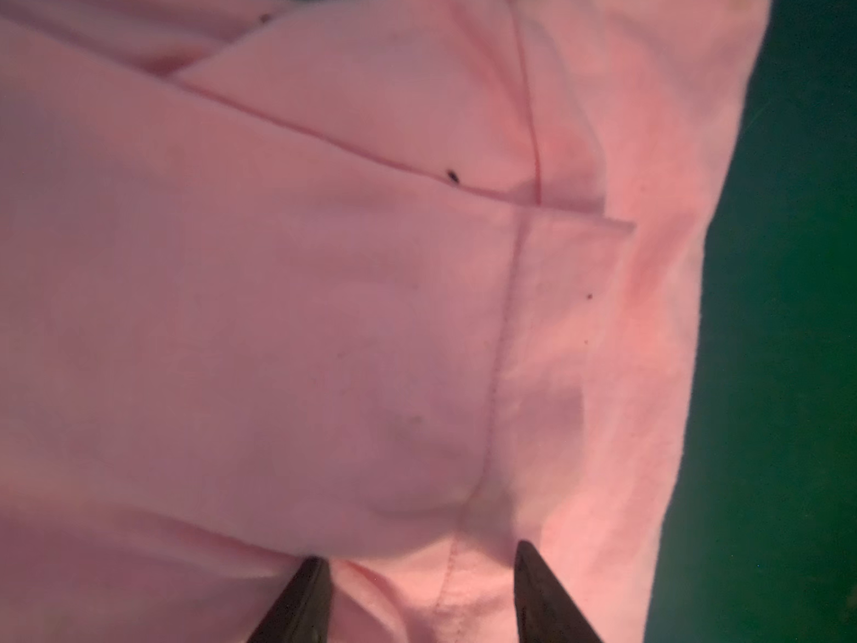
What's the approach distance from the fingertips to the pink t-shirt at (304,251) in m? 0.017
Does the direction the gripper faces take it within 0.049 m of the pink t-shirt? True or false? false
